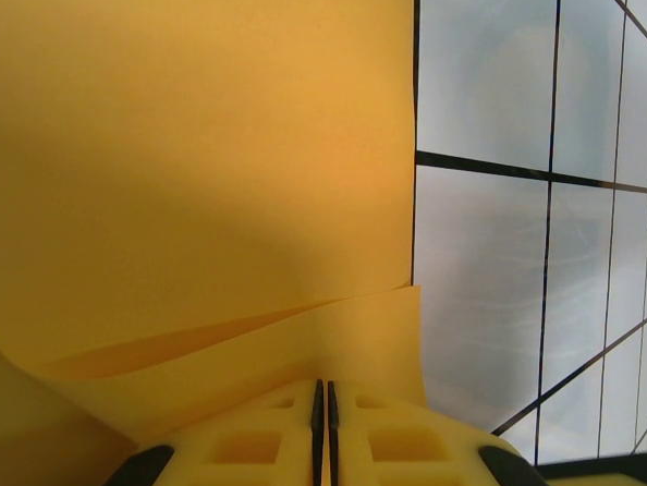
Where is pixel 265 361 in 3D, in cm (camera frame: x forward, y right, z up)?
(8.7, -1.2, -2.4)

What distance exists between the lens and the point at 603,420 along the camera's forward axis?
270 mm

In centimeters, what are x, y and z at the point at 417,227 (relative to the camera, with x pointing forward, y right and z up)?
(12.2, 2.7, 0.4)

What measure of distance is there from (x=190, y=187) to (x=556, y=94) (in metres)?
0.174

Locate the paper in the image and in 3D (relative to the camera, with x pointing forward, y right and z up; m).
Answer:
(191, 142), at (0.074, -0.023, 0.017)

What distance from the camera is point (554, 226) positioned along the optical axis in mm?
193

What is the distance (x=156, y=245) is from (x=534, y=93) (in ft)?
0.524

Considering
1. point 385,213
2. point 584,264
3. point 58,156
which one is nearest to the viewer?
point 58,156

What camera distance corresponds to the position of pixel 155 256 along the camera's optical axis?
2.80 inches

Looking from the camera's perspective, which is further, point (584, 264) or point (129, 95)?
point (584, 264)

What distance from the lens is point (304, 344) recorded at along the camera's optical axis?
0.306ft

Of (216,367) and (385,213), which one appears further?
(385,213)

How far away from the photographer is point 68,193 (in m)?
0.062

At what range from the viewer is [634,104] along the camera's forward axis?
27.3 centimetres

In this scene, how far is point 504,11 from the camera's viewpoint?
5.86 inches

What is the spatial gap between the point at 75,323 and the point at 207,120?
3.9 centimetres

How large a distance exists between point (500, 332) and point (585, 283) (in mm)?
98

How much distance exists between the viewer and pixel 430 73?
0.122 metres
